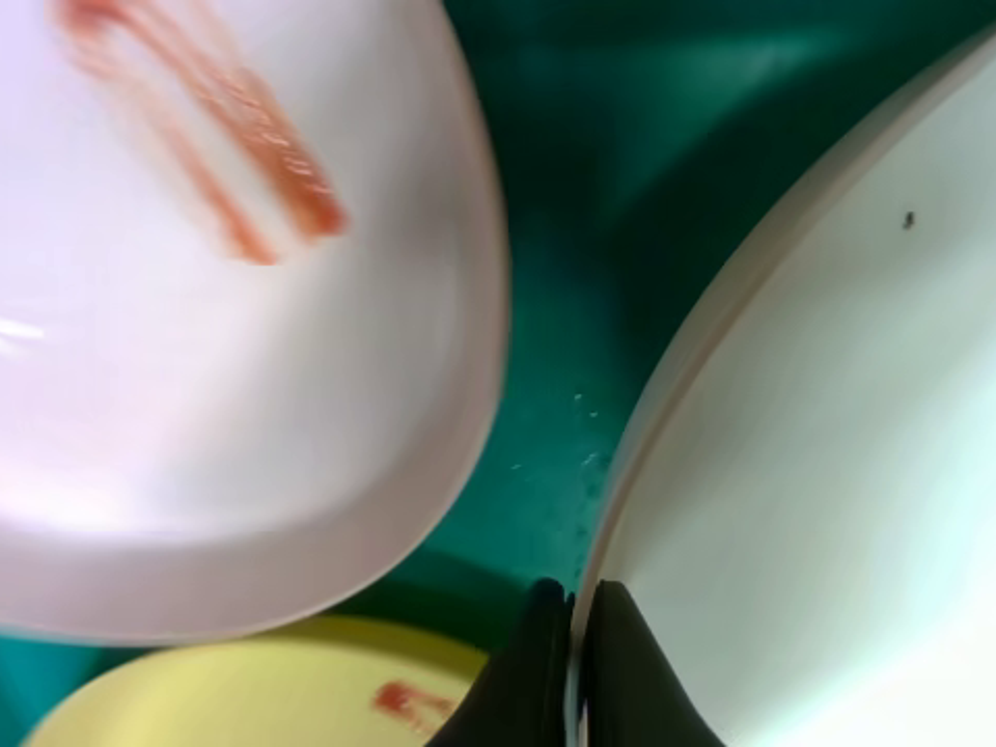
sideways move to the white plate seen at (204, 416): 0.084 meters to the left
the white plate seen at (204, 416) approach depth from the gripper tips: 0.062 meters
